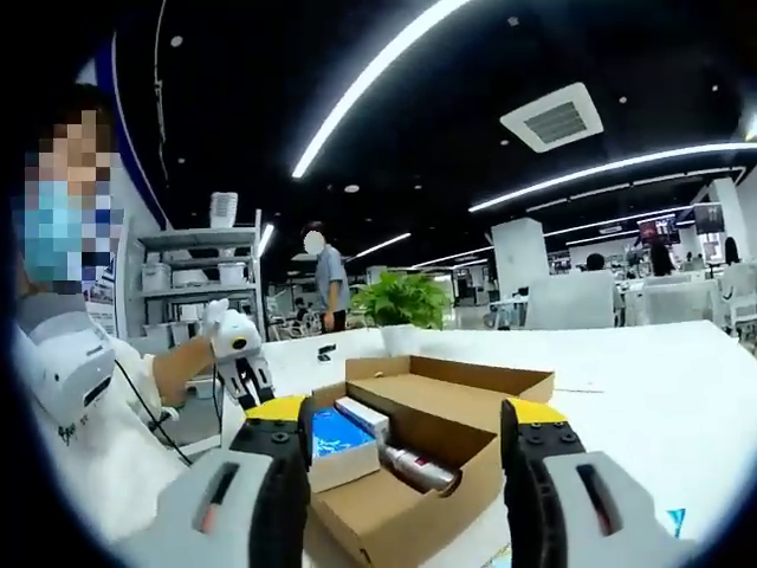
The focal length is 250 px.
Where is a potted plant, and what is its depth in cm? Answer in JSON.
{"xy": [400, 301], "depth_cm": 88.3}
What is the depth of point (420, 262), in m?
5.776
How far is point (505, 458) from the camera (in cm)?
7.3
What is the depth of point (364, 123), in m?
2.131
